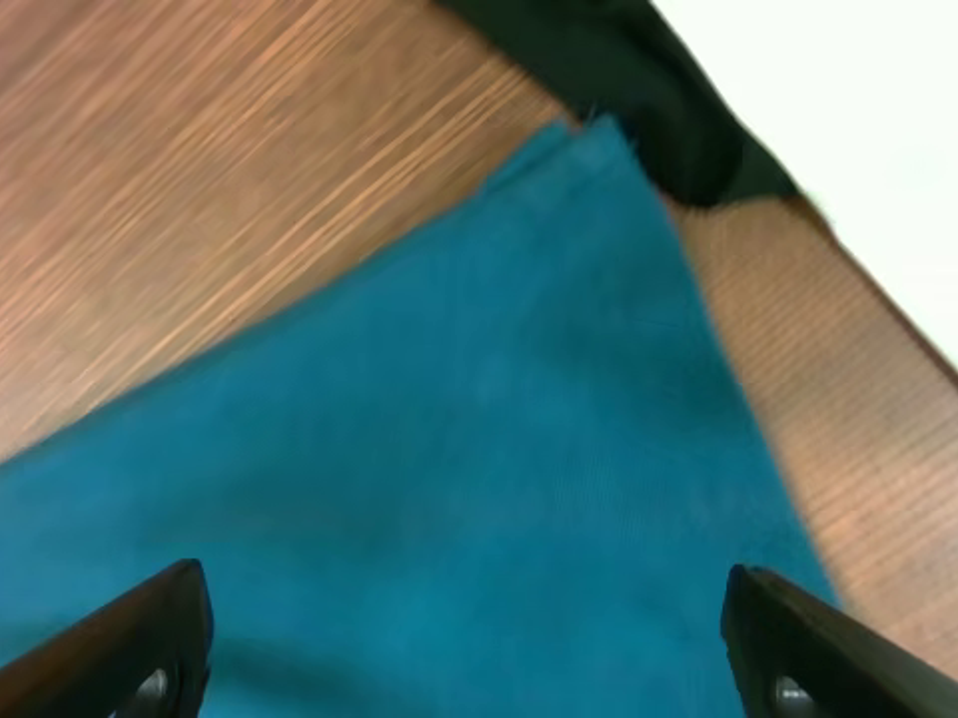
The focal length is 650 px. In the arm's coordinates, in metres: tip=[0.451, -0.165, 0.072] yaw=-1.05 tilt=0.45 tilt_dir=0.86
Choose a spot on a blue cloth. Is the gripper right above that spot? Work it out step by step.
Blue cloth: pixel (454, 469)
Where the gripper would land: (528, 488)
Error right in the picture ≈ -0.019 m
Error up in the picture ≈ 0.004 m
Picture right, in the arm's axes = (cos(yaw), sin(yaw)) = (cos(-1.05), sin(-1.05)) = (0.498, -0.867)
Picture up, in the arm's axes = (-sin(yaw), cos(yaw)) = (0.867, 0.498)
Move = error right × picture right + error up × picture up = -0.019 × (0.498, -0.867) + 0.004 × (0.867, 0.498) = (-0.006, 0.018) m
Goal = tip + move = (0.451, -0.165) + (-0.006, 0.018) = (0.445, -0.147) m
Distance to move = √((-0.006)² + 0.018²) = 0.019 m
Lined up (within 0.02 m)? 0.019 < 0.02, so yes
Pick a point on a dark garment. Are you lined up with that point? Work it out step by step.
Dark garment: pixel (599, 48)
Where the gripper would land: (528, 488)
Error right in the picture ≈ 0.018 m
Error up in the picture ≈ 0.110 m
Picture right, in the arm's axes = (cos(yaw), sin(yaw)) = (cos(-1.05), sin(-1.05)) = (0.498, -0.867)
Picture up, in the arm's axes = (-sin(yaw), cos(yaw)) = (0.867, 0.498)
Move = error right × picture right + error up × picture up = 0.018 × (0.498, -0.867) + 0.110 × (0.867, 0.498) = (0.104, 0.039) m
Goal = tip + move = (0.451, -0.165) + (0.104, 0.039) = (0.555, -0.126) m
Distance to move = √(0.104² + 0.039²) = 0.111 m
Lined up (within 0.02 m)? 0.111 ≥ 0.02, so no
